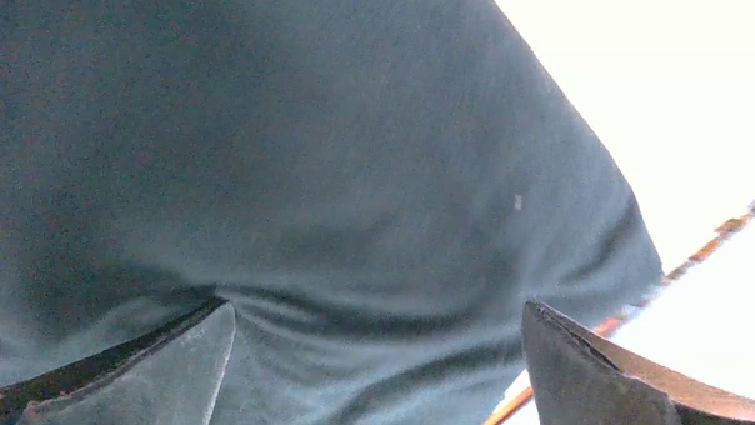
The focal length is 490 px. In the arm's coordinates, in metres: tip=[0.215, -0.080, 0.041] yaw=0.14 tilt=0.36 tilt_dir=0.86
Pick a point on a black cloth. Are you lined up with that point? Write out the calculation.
Black cloth: at (323, 140)
Going straight down, the gripper lands at: (374, 310)
Gap right in the image ≈ -0.011 m
Gap up in the image ≈ 0.054 m
Image right, in the arm's axes = (cos(yaw), sin(yaw)) = (cos(0.14), sin(0.14)) = (0.990, 0.140)
Image up, in the arm's axes = (-sin(yaw), cos(yaw)) = (-0.140, 0.990)
Move = gap right × image right + gap up × image up = -0.011 × (0.990, 0.140) + 0.054 × (-0.140, 0.990) = (-0.018, 0.052) m
Goal = tip + move = (0.215, -0.080) + (-0.018, 0.052) = (0.197, -0.028) m
Length of the move = √((-0.018)² + 0.052²) = 0.055 m
Lined up (within 0.02 m)? 0.055 ≥ 0.02, so no
